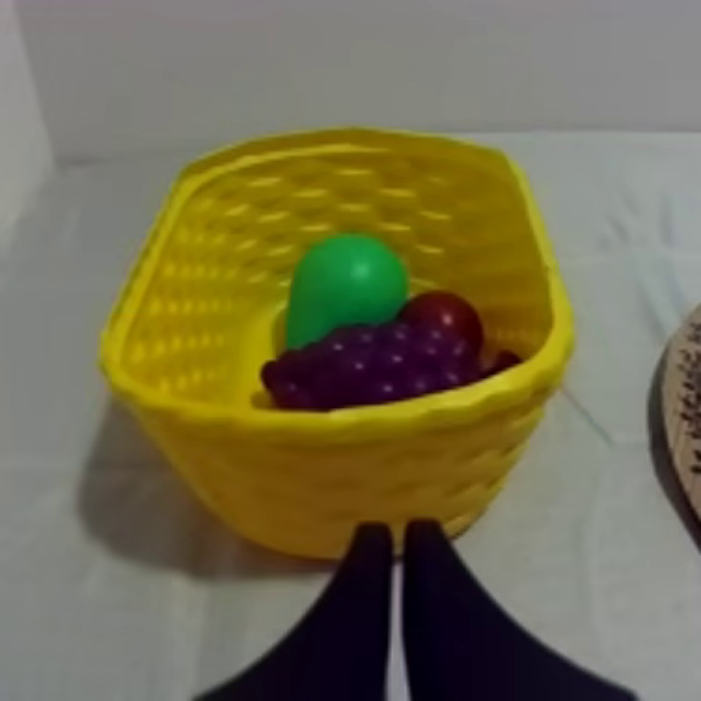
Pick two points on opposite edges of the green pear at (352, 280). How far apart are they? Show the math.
Physical size ≈ 6.5 cm
Endpoints: (289, 300), (403, 265)
Size in pixels = √((403 − 289)² + (300 − 265)²) = 119 px
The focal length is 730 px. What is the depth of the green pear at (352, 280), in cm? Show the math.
Distance from the camera = focal length × physical size / size in pixels = 730 × 6.5 / 119 = 39.9 cm
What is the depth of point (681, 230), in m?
0.503
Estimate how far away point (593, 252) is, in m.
0.489
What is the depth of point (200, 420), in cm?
24.5
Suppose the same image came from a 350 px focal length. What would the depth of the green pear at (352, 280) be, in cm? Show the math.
Distance from the camera = focal length × physical size / size in pixels = 350 × 6.5 / 119 = 19.1 cm
